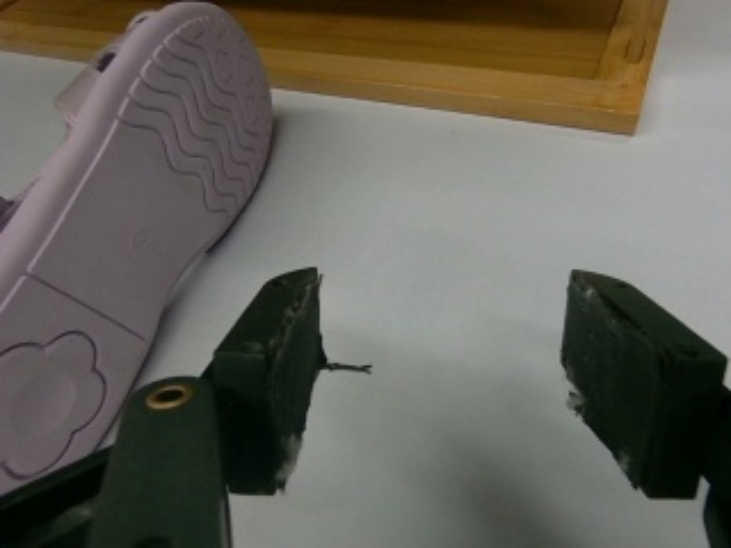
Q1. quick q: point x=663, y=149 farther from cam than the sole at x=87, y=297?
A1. yes

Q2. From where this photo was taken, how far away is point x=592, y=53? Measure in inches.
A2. The estimated depth of point x=592, y=53 from the camera is 8.3 in.

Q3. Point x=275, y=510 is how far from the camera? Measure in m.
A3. The camera sees point x=275, y=510 at a depth of 0.129 m.

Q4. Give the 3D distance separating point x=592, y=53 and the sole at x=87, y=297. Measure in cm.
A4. The distance separating point x=592, y=53 and the sole at x=87, y=297 is roughly 21.4 cm.

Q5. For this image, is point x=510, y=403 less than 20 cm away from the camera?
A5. yes

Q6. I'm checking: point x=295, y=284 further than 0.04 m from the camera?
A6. yes

